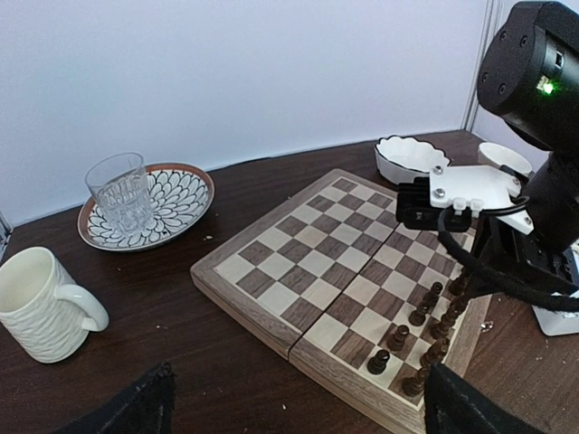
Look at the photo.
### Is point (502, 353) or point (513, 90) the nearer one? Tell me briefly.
It's point (513, 90).

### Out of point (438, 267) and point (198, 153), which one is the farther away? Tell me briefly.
The more distant is point (198, 153).

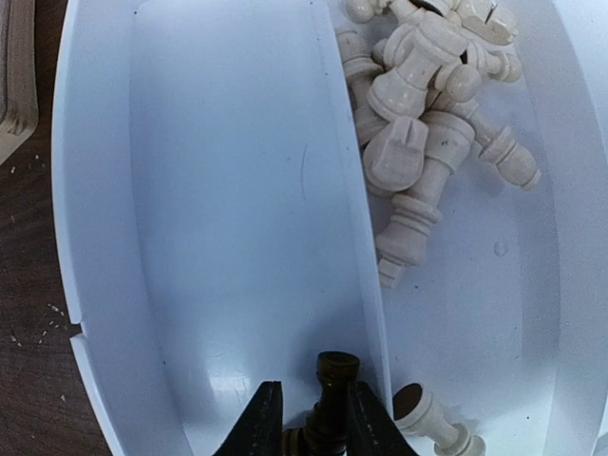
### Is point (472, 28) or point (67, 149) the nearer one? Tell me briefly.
It's point (67, 149).

